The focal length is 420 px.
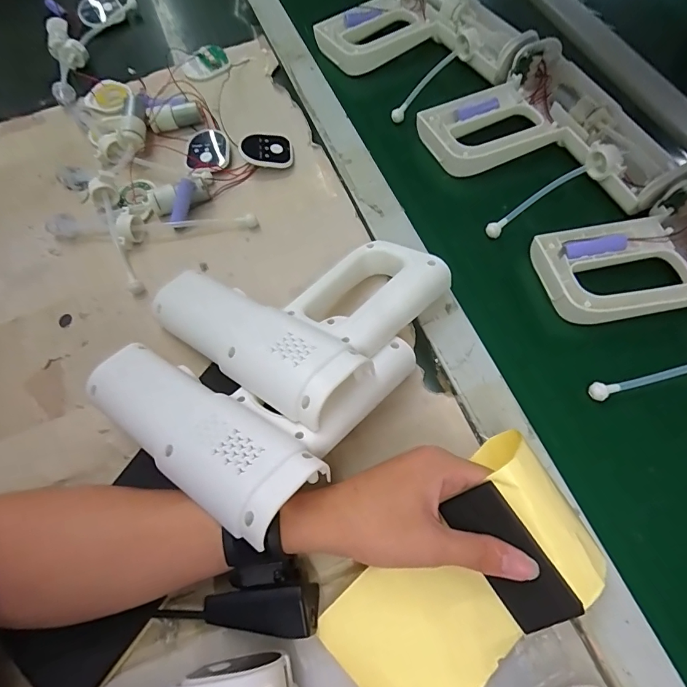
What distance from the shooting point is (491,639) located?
0.27m

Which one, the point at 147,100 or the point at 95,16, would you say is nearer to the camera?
the point at 147,100

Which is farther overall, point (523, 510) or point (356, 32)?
point (356, 32)

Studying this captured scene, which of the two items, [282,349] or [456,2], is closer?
[282,349]

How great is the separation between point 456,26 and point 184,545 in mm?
610

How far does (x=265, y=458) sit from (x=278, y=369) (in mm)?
63

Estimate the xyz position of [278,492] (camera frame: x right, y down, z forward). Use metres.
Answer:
(-0.038, 0.087, 0.245)

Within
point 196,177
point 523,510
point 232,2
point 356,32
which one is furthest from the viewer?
point 232,2

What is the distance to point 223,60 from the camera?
522mm

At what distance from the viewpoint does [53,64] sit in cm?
82.4

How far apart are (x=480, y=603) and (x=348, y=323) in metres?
0.21

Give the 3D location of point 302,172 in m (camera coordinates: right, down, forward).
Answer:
(-0.046, -0.189, 0.461)

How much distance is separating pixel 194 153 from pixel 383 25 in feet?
0.94

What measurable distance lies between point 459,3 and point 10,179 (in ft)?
1.91

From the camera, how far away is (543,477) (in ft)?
0.93

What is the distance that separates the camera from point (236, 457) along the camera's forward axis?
0.847ft

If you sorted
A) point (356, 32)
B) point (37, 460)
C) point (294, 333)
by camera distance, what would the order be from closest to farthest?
point (294, 333) < point (37, 460) < point (356, 32)

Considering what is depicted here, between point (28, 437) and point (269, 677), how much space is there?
291mm

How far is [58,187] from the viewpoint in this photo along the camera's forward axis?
0.47m

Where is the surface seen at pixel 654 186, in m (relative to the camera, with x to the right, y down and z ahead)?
(0.278, -0.140, 0.374)

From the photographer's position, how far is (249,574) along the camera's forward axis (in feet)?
0.89

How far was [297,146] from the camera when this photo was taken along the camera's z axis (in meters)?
0.47

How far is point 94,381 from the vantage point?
33.1 centimetres
